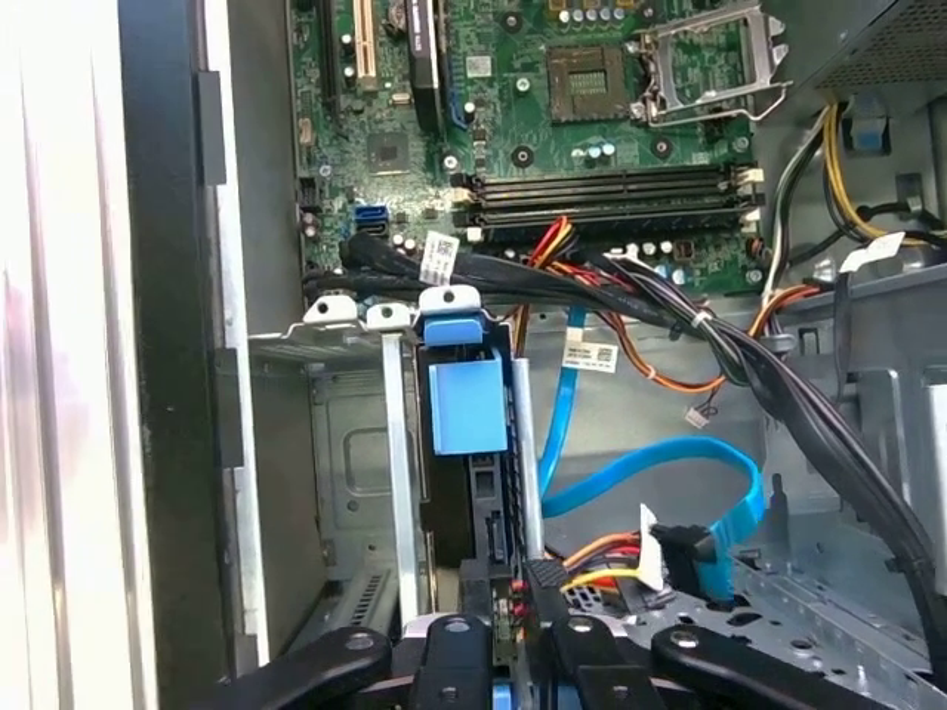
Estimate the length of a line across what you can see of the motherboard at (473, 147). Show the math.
Physical span ≈ 24.3 cm
Edges: (298, 147), (752, 147)
Apparent span = 752 - 298 = 454 px
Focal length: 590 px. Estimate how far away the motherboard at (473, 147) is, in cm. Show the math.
Depth = focal length * physical span / apparent span = 590 * 24.3 / 454 = 31.6 cm
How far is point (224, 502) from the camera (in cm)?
15.3
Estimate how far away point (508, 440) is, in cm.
17.4
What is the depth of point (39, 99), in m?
0.329
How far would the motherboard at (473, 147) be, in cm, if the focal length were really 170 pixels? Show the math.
Depth = focal length * physical span / apparent span = 170 * 24.3 / 454 = 9.1 cm
